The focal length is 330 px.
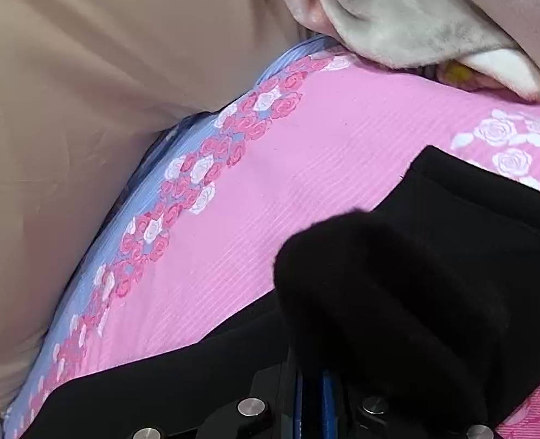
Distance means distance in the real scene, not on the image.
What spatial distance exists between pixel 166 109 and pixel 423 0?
1.050 feet

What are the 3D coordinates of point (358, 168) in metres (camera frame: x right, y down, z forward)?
(0.054, -0.032, 0.201)

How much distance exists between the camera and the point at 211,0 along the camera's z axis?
310 mm

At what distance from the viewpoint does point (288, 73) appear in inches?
13.69

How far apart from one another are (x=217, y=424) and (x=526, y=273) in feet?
0.36

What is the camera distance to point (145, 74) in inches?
13.69

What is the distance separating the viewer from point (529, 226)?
0.10m

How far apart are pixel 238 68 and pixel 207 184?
0.501ft

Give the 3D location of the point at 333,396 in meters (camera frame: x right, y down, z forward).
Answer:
(0.016, 0.046, 0.078)

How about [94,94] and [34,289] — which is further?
[34,289]

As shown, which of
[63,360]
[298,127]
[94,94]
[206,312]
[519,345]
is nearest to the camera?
[519,345]

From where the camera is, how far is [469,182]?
0.12m

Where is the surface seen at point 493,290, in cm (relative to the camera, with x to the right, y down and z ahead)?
(7.7, 2.3, 9.6)

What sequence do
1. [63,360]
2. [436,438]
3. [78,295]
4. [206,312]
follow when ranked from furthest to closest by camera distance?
[78,295], [63,360], [206,312], [436,438]

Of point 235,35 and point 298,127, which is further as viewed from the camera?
point 235,35

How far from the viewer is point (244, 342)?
166 mm

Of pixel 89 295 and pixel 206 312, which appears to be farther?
pixel 89 295

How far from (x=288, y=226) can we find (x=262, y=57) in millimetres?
262

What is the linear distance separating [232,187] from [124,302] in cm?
17.4

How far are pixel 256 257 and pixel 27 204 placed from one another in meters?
0.34

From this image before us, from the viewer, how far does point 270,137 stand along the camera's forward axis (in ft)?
0.98

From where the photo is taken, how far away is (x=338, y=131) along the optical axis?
23.8 cm

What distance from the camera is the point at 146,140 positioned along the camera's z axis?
1.421ft
